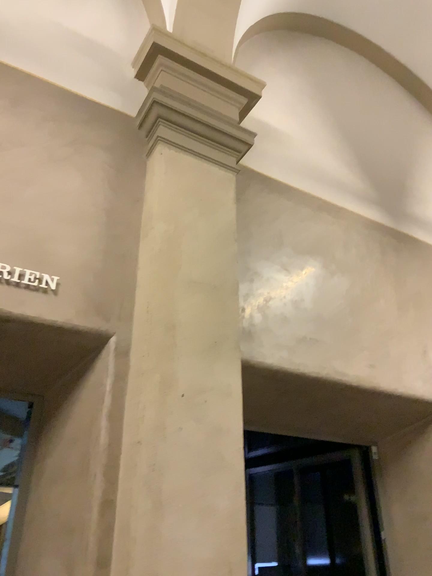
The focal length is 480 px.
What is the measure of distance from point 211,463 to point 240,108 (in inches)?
92.8

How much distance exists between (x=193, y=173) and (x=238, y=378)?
1246mm

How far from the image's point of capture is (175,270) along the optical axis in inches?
98.7

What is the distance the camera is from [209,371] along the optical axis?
235 centimetres

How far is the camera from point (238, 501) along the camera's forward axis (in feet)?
7.00

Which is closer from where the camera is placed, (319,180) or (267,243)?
(267,243)

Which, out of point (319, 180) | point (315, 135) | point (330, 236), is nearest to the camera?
point (330, 236)

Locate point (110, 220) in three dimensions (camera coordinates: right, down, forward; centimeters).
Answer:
(-58, -34, 264)

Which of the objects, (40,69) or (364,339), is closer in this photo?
(40,69)

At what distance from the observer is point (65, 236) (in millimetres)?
2445

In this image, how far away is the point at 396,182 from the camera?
14.9 ft

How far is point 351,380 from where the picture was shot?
10.1 ft

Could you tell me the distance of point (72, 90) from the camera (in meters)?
2.91

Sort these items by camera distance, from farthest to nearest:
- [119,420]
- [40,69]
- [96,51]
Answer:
[96,51] > [40,69] > [119,420]

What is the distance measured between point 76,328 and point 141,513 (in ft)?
2.86

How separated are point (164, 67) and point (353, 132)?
2172 millimetres

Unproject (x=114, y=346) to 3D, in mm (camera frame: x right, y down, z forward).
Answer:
(-492, 316, 2354)

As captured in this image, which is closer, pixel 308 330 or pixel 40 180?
pixel 40 180

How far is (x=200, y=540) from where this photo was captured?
6.44 feet

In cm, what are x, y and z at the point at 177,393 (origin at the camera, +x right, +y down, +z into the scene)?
(-17, 51, 221)

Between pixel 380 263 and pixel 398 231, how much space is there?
498 millimetres

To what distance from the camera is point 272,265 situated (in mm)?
3166

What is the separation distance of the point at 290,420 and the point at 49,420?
1631mm
